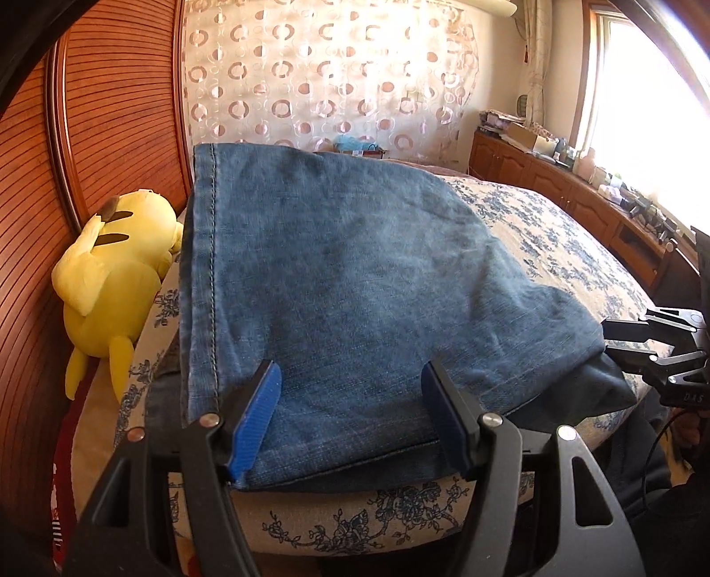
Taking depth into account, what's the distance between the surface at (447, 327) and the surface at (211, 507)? Approximately 13.7 centimetres.
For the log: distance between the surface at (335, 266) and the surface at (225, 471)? Approximately 13.0 centimetres.
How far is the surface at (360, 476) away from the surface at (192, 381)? Approximately 8.4 centimetres.
